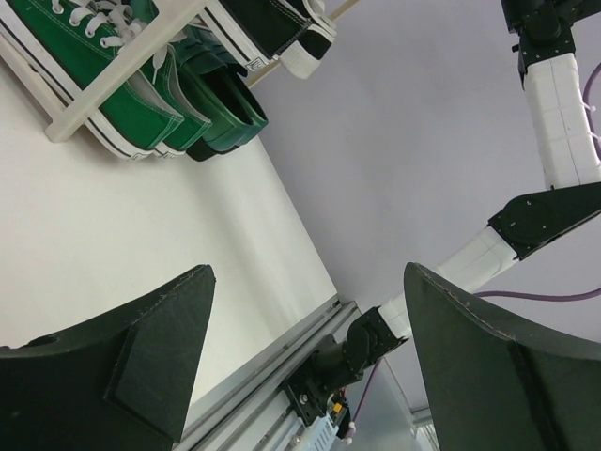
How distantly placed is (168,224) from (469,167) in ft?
1.978

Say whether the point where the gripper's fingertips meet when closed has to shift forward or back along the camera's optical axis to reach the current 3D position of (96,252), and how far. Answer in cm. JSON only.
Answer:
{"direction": "forward", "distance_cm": 20.4}

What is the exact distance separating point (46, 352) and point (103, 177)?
398 millimetres

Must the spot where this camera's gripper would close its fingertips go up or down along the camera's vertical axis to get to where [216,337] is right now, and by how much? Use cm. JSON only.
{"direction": "down", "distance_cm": 11.5}

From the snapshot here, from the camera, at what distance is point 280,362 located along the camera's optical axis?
1.732 ft

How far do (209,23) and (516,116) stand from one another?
2.072 ft

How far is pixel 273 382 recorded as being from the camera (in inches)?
19.06

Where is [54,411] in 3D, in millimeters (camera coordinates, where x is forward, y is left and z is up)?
(61, 42, -31)

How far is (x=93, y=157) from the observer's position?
408 millimetres

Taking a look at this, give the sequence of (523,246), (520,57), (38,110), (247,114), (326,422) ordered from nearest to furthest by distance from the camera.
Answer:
(38,110) → (523,246) → (520,57) → (326,422) → (247,114)

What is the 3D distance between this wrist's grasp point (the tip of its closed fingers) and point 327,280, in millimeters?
670

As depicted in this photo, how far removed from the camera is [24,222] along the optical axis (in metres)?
0.309

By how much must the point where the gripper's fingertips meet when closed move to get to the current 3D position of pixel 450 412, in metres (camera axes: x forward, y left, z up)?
(-0.049, -0.039, -0.032)

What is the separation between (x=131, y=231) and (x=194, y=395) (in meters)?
0.187

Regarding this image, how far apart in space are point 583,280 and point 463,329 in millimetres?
814

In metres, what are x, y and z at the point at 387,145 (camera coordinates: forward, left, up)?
(0.808, -0.181, 0.178)

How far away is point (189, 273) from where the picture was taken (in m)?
0.129

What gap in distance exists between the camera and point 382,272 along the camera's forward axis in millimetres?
842

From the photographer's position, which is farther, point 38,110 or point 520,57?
point 520,57

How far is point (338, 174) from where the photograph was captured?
0.850 metres

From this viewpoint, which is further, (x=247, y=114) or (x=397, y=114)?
(x=397, y=114)

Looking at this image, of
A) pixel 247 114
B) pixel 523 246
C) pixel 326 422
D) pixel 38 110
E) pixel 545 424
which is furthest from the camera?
pixel 247 114

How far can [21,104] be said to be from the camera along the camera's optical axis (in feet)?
1.182

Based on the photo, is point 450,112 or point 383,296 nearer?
point 450,112

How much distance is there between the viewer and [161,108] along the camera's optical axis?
0.393 metres

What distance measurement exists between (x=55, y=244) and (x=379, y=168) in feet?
2.119

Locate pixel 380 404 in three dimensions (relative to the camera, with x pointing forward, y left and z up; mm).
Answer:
(726, -150, -355)
